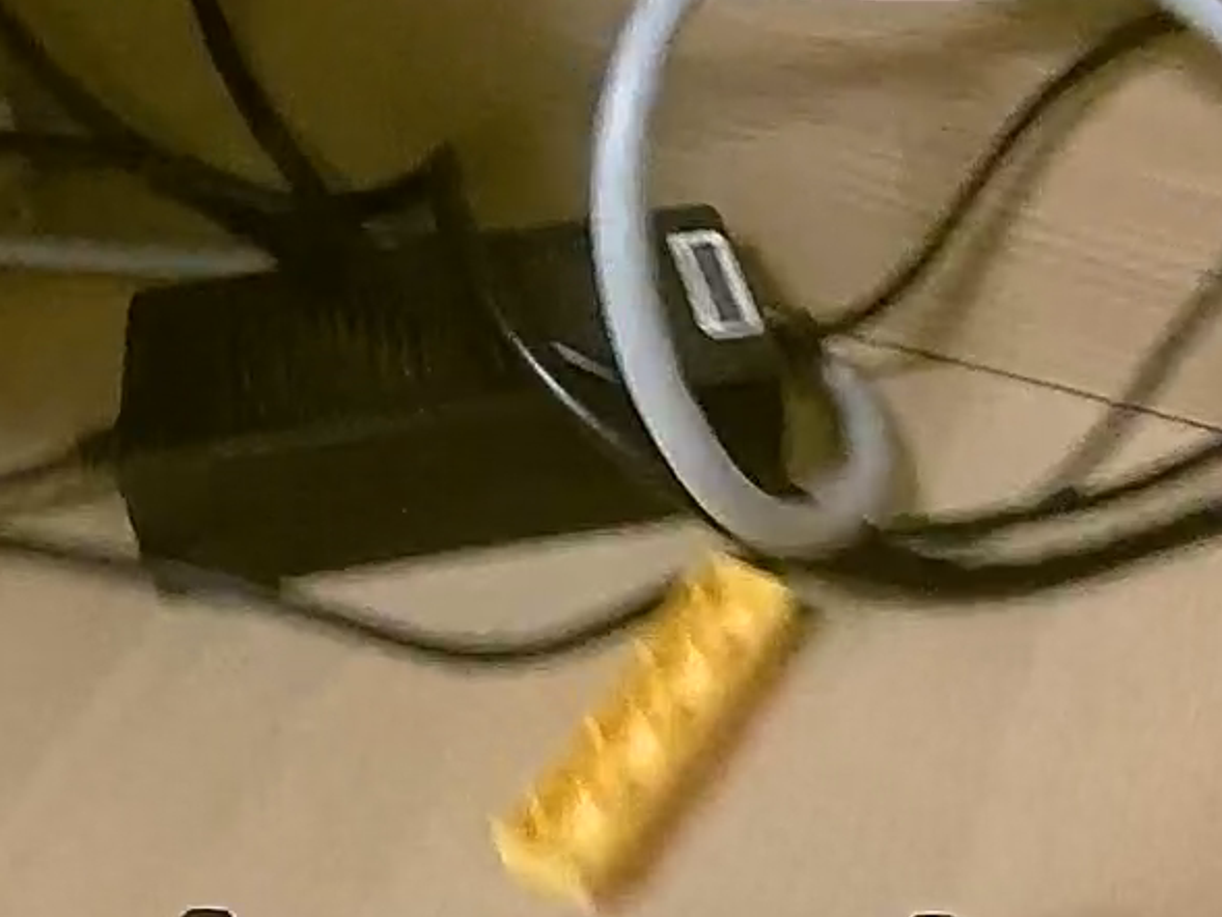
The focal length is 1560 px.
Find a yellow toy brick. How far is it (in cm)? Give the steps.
Position in the image: (650, 735)
Opposite edges: (538, 892), (774, 576)
Span in the image = sqrt((774 - 538)**2 + (892 - 576)**2) = 394 px
Actual span ~ 6.3 cm
Depth = focal length * actual span / span in the image = 1560 * 6.3 / 394 = 24.9 cm
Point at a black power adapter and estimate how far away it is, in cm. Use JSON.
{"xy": [380, 403], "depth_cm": 25.6}
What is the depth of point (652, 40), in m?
0.198
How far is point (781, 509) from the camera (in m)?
0.224
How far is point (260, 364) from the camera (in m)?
0.266
